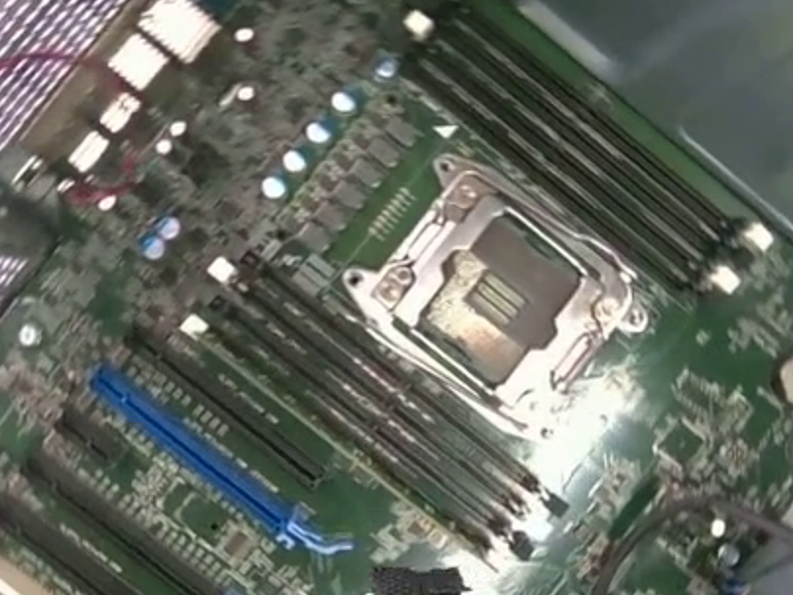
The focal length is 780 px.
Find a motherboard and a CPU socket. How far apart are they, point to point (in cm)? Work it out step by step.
Motherboard: at (403, 305), depth ≈ 29.0 cm
CPU socket: at (497, 299), depth ≈ 29.8 cm
Offset in the image plane ≈ 3.6 cm
Depth offset = 29.8 - 29.0 = 0.8 cm
Straight-line distance = sqrt(offset in the image plane^2 + depth offset^2) = sqrt(3.6^2 + 0.8^2) = 3.7 cm
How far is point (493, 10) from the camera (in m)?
0.298
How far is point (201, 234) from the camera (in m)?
0.294
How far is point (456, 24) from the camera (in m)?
0.295
